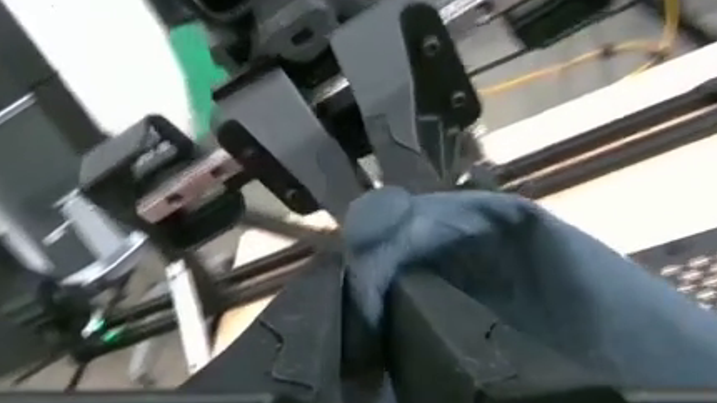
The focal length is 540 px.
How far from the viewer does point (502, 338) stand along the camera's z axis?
0.232ft

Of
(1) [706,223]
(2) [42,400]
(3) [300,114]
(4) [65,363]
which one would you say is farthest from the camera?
(4) [65,363]

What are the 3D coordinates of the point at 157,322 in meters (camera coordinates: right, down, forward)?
(-0.314, 0.189, 0.827)

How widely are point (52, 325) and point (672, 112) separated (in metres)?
0.915

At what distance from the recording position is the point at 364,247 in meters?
0.104

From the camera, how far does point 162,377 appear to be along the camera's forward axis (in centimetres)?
213.5

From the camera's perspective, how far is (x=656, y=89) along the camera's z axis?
753mm

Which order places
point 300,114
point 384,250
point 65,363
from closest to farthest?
point 384,250, point 300,114, point 65,363

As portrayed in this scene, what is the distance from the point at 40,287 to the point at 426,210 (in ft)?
2.679

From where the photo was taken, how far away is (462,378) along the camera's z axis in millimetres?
65

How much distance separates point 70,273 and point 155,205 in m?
2.026

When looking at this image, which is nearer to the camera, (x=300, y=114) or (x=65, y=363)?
(x=300, y=114)

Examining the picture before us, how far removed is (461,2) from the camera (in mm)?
170

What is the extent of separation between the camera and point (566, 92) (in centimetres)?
256.7

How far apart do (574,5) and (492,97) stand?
277.5 centimetres

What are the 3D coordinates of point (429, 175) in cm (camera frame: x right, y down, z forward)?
(1.8, -0.7, 13.9)

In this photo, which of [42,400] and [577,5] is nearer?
[42,400]

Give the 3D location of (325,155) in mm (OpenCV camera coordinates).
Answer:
(-10, -14, 164)

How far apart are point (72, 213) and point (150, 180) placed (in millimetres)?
1931

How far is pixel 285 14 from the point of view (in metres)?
0.168

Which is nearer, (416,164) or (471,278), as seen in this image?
(471,278)

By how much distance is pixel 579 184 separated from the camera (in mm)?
679

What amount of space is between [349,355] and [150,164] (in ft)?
0.388
